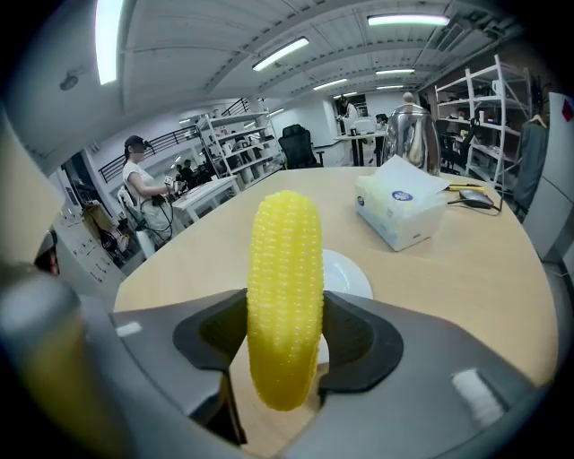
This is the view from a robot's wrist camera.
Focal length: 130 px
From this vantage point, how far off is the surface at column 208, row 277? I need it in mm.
245

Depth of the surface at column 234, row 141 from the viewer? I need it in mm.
3201

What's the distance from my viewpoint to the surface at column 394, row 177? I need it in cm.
17.9

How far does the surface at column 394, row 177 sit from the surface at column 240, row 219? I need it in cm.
40.5

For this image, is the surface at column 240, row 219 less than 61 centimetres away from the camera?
yes

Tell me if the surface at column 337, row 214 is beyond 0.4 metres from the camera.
no

